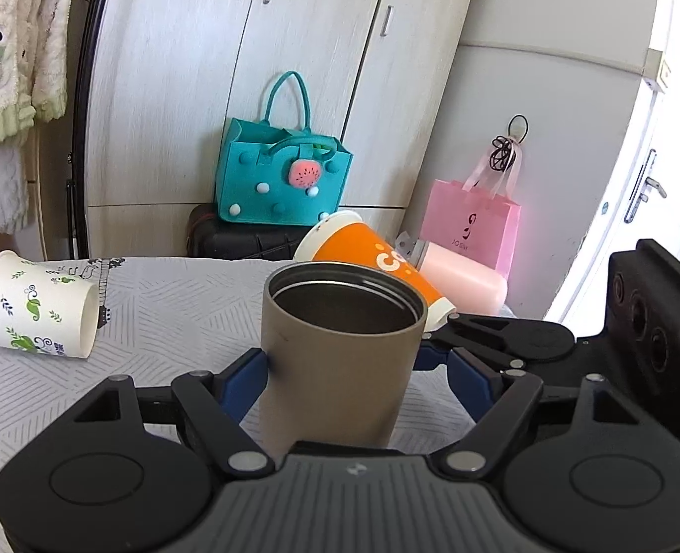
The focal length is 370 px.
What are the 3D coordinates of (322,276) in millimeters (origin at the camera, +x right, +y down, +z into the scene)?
(-9, 0, 184)

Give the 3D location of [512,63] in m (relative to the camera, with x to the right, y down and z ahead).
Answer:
(0.510, -0.636, 0.893)

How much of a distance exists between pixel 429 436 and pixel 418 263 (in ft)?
0.634

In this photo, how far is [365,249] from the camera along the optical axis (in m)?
0.319

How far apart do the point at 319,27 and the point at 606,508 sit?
1.036 meters

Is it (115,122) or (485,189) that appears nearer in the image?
(115,122)

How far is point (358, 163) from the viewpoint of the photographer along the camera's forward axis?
1.113m

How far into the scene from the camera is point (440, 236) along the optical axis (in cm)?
108.4

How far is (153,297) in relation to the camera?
0.948ft

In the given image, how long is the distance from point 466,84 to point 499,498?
1.284 metres

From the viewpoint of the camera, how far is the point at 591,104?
688 mm

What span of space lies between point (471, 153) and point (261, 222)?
688 millimetres

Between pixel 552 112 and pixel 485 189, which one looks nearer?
pixel 552 112

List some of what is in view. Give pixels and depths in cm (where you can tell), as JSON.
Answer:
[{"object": "orange paper cup", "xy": [375, 264]}, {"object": "tan metal cup", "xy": [338, 358], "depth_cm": 13.1}, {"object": "teal bag", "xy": [280, 179], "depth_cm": 79.1}, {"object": "pink cup", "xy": [469, 278], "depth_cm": 37.8}, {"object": "patterned tablecloth", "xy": [161, 303], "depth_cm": 28.6}]

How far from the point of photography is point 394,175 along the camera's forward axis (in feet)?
3.985

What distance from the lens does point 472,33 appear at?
3.305 ft

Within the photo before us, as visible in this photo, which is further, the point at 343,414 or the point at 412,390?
the point at 412,390

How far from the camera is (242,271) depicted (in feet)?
1.195
